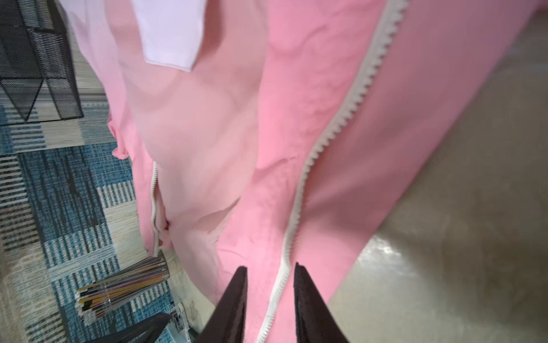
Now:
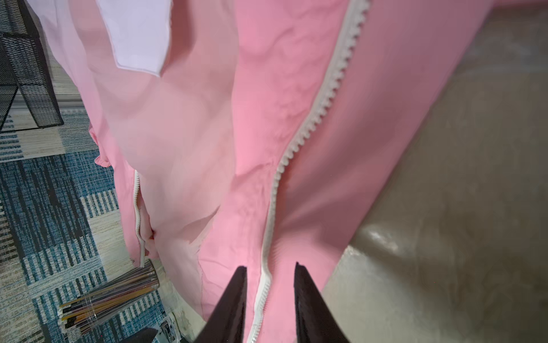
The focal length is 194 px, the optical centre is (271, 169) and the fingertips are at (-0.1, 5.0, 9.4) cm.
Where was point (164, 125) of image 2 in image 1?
[186, 116]
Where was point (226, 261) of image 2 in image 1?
[244, 252]
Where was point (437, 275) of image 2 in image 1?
[463, 271]
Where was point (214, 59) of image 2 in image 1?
[242, 55]
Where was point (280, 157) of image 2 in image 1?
[308, 151]
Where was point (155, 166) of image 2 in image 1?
[176, 158]
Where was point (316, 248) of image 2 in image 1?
[339, 240]
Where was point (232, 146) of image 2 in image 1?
[256, 139]
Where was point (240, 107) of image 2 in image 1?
[267, 102]
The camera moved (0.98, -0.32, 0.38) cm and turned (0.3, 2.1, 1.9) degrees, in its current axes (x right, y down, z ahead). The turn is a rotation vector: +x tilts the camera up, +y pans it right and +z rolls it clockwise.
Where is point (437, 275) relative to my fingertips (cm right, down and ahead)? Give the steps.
Match in image 1: (463, 271)
Lens distortion: small
With the camera's turn undone = (463, 271) rotated by (-0.3, -2.1, -1.9) degrees = (453, 263)
Shift in x = 453 − 437 = 16 px
Pixels from centre = 453 − 271 = 182 px
Depth = (focal length × move right − pixels from centre × move ahead) / shift = (194 × 0.98 − 182 × 0.38) / 16 = (190.12 − 69.16) / 16 = 120.96 / 16 = 7.6 cm
Right of the camera ≈ 6.5 cm
Down from the camera ≈ 3.9 cm
Offset = (right, down, depth) − fingertips = (6.5, 3.9, 7.6) − (-0.1, 5.0, 9.4) = (6.6, -1.1, -1.8) cm
Between the fingers? no
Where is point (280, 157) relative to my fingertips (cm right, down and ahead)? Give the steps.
Match in image 1: (308, 151)
Lens distortion: small
With the camera's turn undone = (308, 151) rotated by (-0.3, -2.1, -1.9) degrees = (300, 151)
Shift in x = 300 − 280 = 20 px
Pixels from centre = 300 − 271 = 29 px
Depth = (focal length × move right − pixels from centre × move ahead) / shift = (194 × 0.98 − 29 × 0.38) / 20 = (190.12 − 11.02) / 20 = 179.1 / 20 = 9.0 cm
Right of the camera = (x − centre x) × depth / focal length = (280 − 271) × 9.0 / 194 = 0.4 cm
Down from the camera = (y − centre y) × depth / focal length = (157 − 169) × 9.0 / 194 = -0.6 cm
Offset = (right, down, depth) − fingertips = (0.4, -0.6, 9.0) − (-0.1, 5.0, 9.4) = (0.5, -5.6, -0.4) cm
Between the fingers? no
